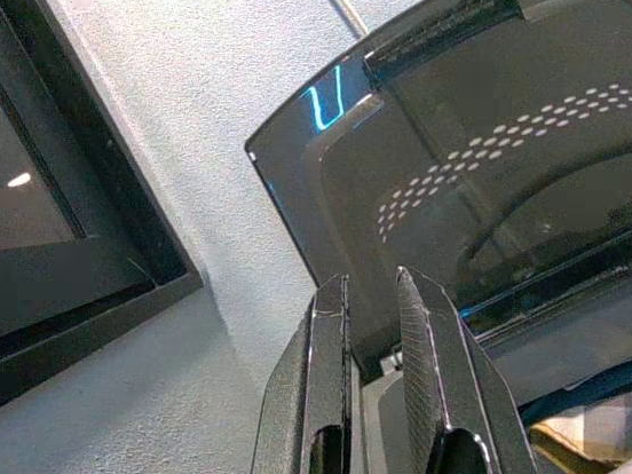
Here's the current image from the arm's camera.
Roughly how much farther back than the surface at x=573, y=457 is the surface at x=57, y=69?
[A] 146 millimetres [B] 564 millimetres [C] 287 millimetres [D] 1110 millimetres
A
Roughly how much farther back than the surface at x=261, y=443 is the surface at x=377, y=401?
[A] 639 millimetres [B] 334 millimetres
B
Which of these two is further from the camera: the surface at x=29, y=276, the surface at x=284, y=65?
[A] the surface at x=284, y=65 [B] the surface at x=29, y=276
A
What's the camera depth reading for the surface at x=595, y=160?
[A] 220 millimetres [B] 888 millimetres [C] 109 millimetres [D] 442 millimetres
D
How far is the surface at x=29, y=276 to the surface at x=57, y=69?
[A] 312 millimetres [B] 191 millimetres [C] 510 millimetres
A
